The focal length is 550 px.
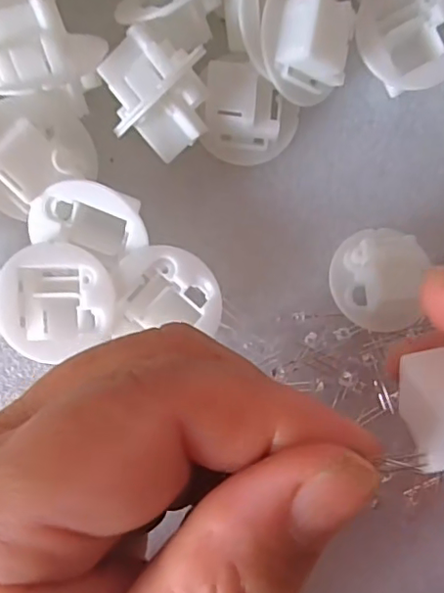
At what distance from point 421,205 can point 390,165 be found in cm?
1.6

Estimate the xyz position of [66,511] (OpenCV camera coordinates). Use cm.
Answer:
(-2.2, 3.0, 7.7)

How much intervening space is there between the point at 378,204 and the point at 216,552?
5.21 inches

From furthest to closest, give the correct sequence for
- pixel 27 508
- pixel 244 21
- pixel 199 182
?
pixel 199 182 → pixel 244 21 → pixel 27 508

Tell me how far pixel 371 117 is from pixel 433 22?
30 millimetres

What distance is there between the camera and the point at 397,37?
184 millimetres

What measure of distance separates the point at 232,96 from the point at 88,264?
2.48 inches

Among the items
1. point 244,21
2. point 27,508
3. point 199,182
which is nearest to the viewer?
point 27,508

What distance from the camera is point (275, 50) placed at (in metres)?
0.168

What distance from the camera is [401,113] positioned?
0.606ft

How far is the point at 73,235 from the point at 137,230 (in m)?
0.022

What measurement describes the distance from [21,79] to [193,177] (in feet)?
0.172

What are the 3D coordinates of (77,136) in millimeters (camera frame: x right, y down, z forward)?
(-41, -45, 173)

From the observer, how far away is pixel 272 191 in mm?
182

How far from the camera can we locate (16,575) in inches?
2.95

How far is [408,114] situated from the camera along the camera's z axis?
0.606ft

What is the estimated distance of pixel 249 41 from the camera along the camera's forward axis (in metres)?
0.165

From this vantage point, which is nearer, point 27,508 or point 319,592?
point 27,508

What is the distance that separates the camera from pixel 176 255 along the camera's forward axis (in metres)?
0.164

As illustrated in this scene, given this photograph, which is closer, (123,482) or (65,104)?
(123,482)

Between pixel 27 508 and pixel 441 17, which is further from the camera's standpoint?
pixel 441 17

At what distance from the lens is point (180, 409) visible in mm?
83

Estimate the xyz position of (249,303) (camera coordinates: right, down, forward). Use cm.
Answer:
(0.9, 0.3, 17.8)
